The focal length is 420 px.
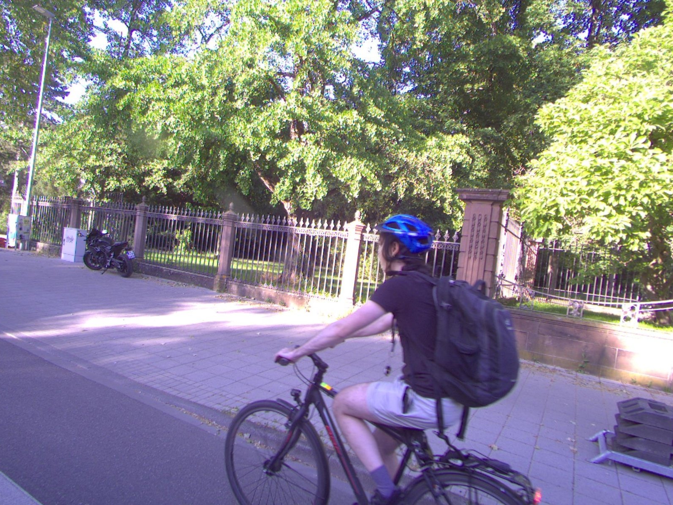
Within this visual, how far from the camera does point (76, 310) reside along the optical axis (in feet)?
23.7

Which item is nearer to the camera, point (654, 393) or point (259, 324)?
point (654, 393)

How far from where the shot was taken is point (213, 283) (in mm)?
10747

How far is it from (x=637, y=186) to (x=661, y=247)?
153 inches

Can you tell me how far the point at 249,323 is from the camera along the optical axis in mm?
7611

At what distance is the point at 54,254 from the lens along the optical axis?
1482 cm

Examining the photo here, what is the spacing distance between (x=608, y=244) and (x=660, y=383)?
95.7 inches

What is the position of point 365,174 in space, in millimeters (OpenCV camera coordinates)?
(644, -1648, 9227)

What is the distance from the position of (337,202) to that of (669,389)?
1936cm

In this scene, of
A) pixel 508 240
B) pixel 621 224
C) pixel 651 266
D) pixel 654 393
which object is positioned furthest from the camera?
pixel 508 240

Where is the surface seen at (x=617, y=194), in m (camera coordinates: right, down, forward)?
(3.41, -0.68, 5.10)

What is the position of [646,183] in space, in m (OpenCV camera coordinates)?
(3.72, -0.80, 5.03)

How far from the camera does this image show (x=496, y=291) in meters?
1.72

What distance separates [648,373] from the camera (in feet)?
20.1

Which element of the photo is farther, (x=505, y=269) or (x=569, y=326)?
(x=505, y=269)

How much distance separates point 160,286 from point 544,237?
8.79 meters

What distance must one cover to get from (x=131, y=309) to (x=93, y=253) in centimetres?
490

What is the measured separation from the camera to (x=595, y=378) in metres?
6.33

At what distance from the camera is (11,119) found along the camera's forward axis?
25455mm

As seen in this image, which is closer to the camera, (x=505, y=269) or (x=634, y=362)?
(x=634, y=362)

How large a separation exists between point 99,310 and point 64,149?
39.0 feet

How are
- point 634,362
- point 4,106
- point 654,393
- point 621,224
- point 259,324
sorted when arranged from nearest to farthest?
1. point 621,224
2. point 654,393
3. point 634,362
4. point 259,324
5. point 4,106

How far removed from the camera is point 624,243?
5416mm
